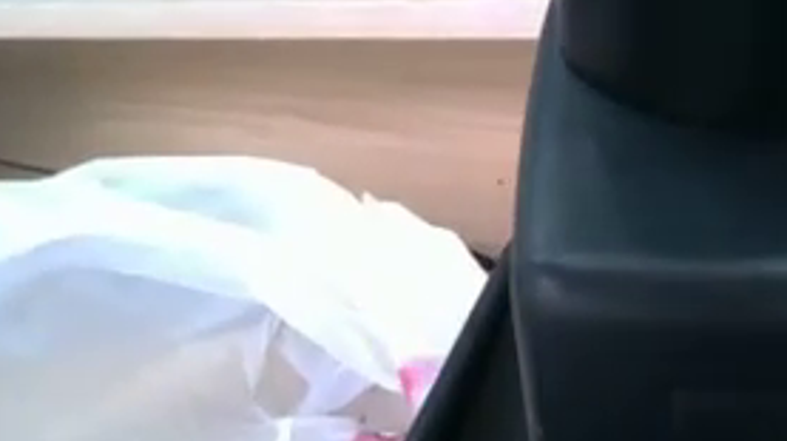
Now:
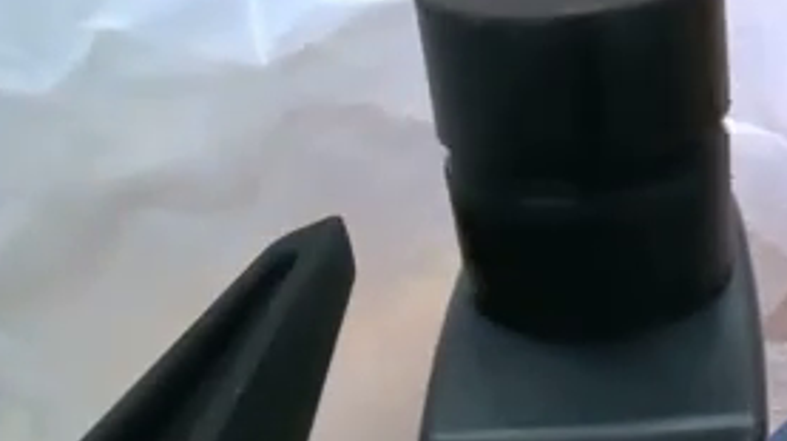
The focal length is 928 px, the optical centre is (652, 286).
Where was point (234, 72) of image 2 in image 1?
out of view
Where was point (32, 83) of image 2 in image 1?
out of view
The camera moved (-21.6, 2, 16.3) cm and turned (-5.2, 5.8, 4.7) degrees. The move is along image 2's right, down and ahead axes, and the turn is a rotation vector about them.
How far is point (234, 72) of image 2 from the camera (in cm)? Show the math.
In image 1: out of view, so can't triangulate
Depth by eye: about 16.1 cm
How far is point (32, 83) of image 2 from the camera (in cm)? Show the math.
In image 1: out of view, so can't triangulate
Depth by eye: about 13.3 cm
